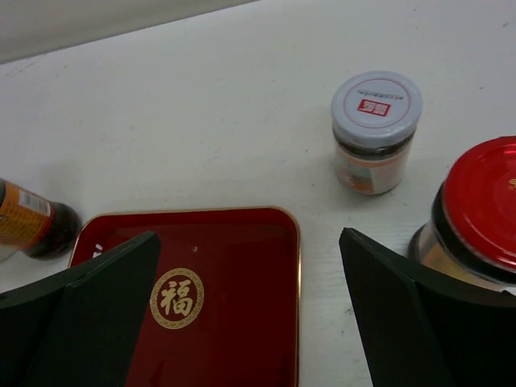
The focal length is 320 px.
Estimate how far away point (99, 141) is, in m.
0.420
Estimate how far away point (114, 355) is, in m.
0.103
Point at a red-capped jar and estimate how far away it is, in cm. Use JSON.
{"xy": [466, 242], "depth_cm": 14.1}
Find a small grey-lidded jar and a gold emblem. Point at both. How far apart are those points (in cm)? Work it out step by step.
Small grey-lidded jar: at (376, 106), depth ≈ 22.3 cm
Gold emblem: at (178, 292), depth ≈ 30.1 cm
Difference across the image ≈ 22.2 cm
Depth difference = 30.1 - 22.3 = 7.8 cm
Total distance = √(difference across the image² + depth difference²) = √(22.2² + 7.8²) = 23.5 cm
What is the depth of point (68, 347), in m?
0.079
